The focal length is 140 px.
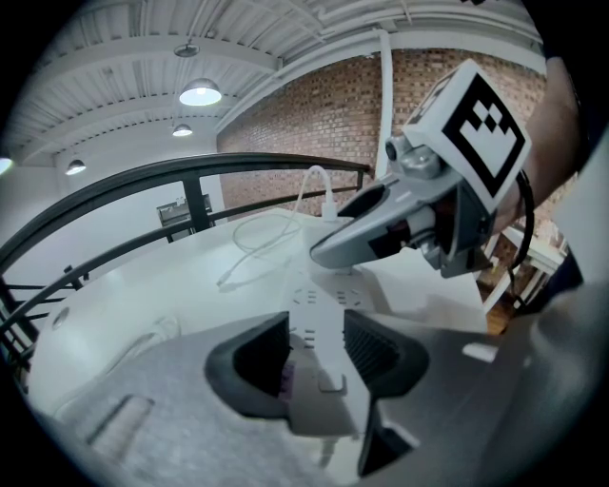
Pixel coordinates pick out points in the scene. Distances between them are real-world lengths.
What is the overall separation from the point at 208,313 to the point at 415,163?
9.57 inches

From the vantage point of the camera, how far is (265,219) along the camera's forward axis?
428mm

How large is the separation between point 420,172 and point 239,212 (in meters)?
0.66

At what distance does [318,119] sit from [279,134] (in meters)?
0.84

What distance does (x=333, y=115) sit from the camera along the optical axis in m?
1.41

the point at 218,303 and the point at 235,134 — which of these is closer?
the point at 218,303

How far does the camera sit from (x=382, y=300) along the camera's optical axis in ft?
0.51

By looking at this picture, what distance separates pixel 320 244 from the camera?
12.3cm

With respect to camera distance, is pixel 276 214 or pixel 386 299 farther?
pixel 276 214

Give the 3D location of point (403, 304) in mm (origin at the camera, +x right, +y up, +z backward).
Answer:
(113, -77, -145)

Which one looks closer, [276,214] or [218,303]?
[218,303]

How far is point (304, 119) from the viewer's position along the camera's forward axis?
166.7 centimetres

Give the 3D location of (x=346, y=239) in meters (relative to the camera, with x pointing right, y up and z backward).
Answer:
(0.027, 0.002, -0.102)

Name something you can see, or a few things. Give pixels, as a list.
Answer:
- white power strip (319,328)

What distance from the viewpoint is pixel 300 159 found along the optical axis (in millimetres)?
720

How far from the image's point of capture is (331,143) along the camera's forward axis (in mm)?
1582

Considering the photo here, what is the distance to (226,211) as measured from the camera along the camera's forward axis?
0.56 meters

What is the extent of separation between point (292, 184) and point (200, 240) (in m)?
2.17
